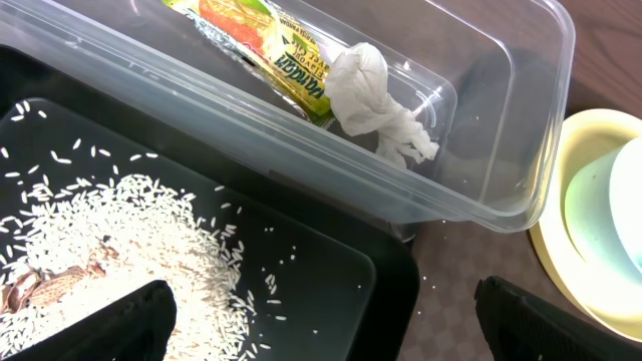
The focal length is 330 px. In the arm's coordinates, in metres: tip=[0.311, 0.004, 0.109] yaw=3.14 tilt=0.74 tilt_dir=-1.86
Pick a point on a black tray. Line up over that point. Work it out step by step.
Black tray: pixel (348, 282)
Spot straight below the gripper: (274, 279)
Error right in the picture ~ 0.049 m
Error up in the picture ~ -0.002 m
Picture right, in the arm's axes = (cos(yaw), sin(yaw)) = (cos(3.14), sin(3.14)) = (-1.000, 0.002)
Picture up, in the arm's axes = (-sin(yaw), cos(yaw)) = (-0.002, -1.000)
Move = error right * picture right + error up * picture up = 0.049 * (-1.000, 0.002) + (-0.002) * (-0.002, -1.000) = (-0.049, 0.002) m
Goal = tip + move = (0.311, 0.004) + (-0.049, 0.002) = (0.262, 0.006) m
Distance to move = sqrt((-0.049)**2 + 0.002**2) = 0.049 m
Lined up to begin with (within 0.02 m)? 0.049 >= 0.02, so no
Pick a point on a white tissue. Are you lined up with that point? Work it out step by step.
White tissue: pixel (366, 110)
Spot straight below the gripper: (274, 279)
Error right in the picture ~ 0.045 m
Error up in the picture ~ 0.099 m
Picture right, in the arm's axes = (cos(yaw), sin(yaw)) = (cos(3.14), sin(3.14)) = (-1.000, 0.002)
Picture up, in the arm's axes = (-sin(yaw), cos(yaw)) = (-0.002, -1.000)
Move = error right * picture right + error up * picture up = 0.045 * (-1.000, 0.002) + 0.099 * (-0.002, -1.000) = (-0.045, -0.099) m
Goal = tip + move = (0.311, 0.004) + (-0.045, -0.099) = (0.266, -0.095) m
Distance to move = sqrt((-0.045)**2 + (-0.099)**2) = 0.109 m
Lined up (within 0.02 m)? 0.109 >= 0.02, so no
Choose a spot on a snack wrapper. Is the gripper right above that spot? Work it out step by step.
Snack wrapper: pixel (262, 36)
Spot straight below the gripper: (274, 279)
Error right in the picture ~ -0.017 m
Error up in the picture ~ 0.163 m
Picture right, in the arm's axes = (cos(yaw), sin(yaw)) = (cos(3.14), sin(3.14)) = (-1.000, 0.002)
Picture up, in the arm's axes = (-sin(yaw), cos(yaw)) = (-0.002, -1.000)
Move = error right * picture right + error up * picture up = -0.017 * (-1.000, 0.002) + 0.163 * (-0.002, -1.000) = (0.017, -0.163) m
Goal = tip + move = (0.311, 0.004) + (0.017, -0.163) = (0.328, -0.159) m
Distance to move = sqrt(0.017**2 + (-0.163)**2) = 0.164 m
Lined up (within 0.02 m)? 0.164 >= 0.02, so no
